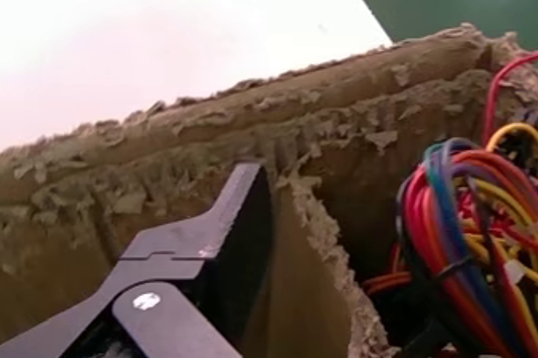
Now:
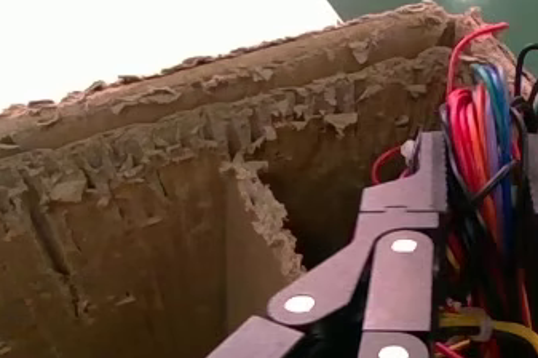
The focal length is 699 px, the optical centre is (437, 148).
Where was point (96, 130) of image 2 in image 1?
[157, 148]
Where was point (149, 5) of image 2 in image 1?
out of view
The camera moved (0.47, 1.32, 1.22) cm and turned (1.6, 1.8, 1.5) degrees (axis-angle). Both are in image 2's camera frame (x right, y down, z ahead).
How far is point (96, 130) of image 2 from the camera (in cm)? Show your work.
Match in image 1: (157, 148)
Lens distortion: small
Corrected for the turn = (157, 148) rotated by (-1.6, -1.8, -1.5) degrees = (131, 175)
Parallax in y = 175 - 130 = 45 px
Pixels from centre = 175 - 148 = 27 px
Depth = (focal length * move down - pixels from centre * move ahead) / parallax = (699 * 1.32 - 27 * 1.22) / 45 = (922.68 - 32.94) / 45 = 889.74 / 45 = 19.8 cm
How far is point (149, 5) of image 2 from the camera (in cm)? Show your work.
Match in image 1: out of view, so can't triangulate
Depth ~ 63.7 cm
